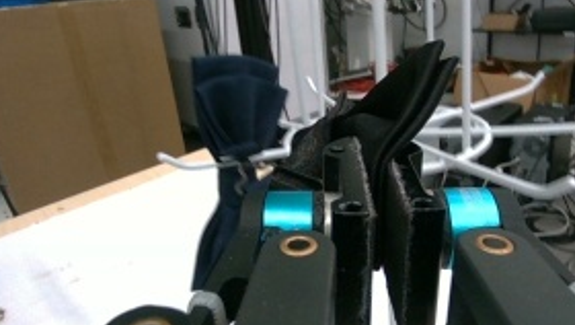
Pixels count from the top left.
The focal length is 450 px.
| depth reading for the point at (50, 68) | 1.82 meters |
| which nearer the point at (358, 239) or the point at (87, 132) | the point at (358, 239) |
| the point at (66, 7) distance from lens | 1.80 meters |
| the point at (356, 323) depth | 0.09 meters |
